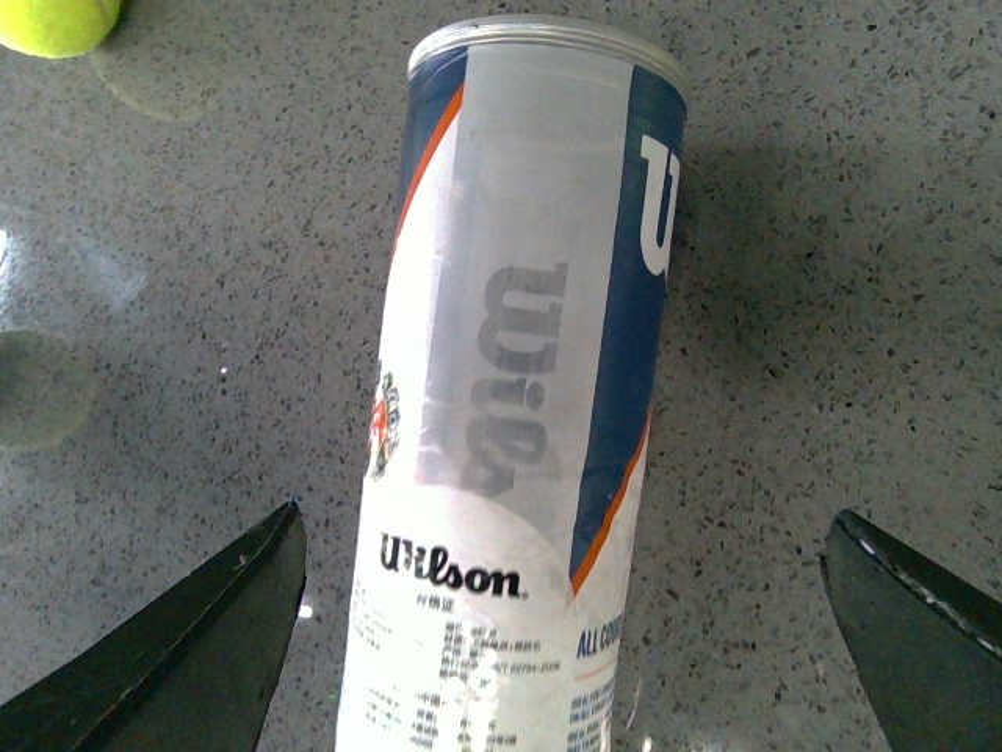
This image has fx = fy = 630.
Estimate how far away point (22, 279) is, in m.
0.30
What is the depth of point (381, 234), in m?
0.22
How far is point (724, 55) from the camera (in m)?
0.18
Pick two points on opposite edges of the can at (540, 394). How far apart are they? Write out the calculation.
Physical size ≈ 5.9 cm
Edges: (380, 377), (649, 406)
Apparent size = √((649 − 380)² + (406 − 377)²) = 271 px
